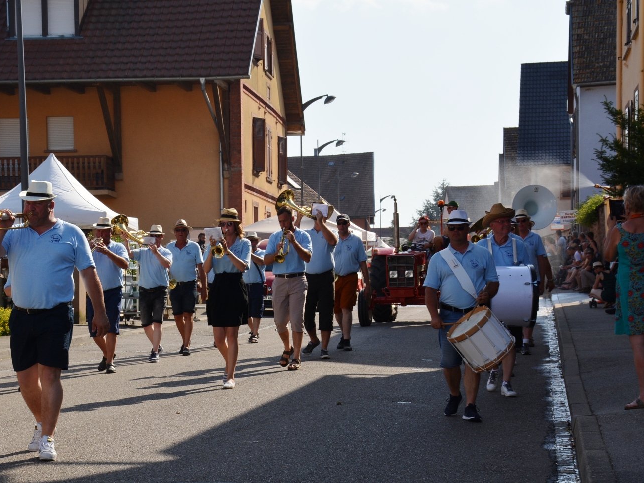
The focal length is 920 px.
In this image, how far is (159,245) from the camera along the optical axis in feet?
42.5

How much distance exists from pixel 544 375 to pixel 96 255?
5.66m

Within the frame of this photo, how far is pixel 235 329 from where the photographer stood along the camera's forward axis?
32.6 ft

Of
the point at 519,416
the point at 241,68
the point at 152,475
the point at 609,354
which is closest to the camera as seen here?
the point at 152,475

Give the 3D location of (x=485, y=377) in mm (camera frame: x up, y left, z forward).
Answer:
(-1512, -1819, 10181)

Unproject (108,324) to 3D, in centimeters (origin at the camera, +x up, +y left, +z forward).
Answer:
(-60, 155, 670)

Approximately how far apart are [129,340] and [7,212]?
10.1m

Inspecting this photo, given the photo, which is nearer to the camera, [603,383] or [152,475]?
[152,475]

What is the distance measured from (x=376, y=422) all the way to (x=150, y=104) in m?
24.6

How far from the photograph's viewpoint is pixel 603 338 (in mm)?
12806

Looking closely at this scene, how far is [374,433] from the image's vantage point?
7.17m

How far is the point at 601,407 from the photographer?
7.57m

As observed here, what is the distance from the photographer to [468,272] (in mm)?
7557

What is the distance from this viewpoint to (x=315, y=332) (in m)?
12.7

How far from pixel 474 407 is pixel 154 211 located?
24360 millimetres

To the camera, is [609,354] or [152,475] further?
[609,354]

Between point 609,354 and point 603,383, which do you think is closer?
point 603,383

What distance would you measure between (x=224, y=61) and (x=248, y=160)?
4.17m

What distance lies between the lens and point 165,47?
29352 millimetres

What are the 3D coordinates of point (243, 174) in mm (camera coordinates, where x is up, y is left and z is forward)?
(2241, 2597, 30706)

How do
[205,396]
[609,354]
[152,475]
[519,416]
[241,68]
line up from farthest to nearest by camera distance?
1. [241,68]
2. [609,354]
3. [205,396]
4. [519,416]
5. [152,475]

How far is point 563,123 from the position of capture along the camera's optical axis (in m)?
53.8

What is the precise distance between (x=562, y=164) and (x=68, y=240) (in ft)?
159
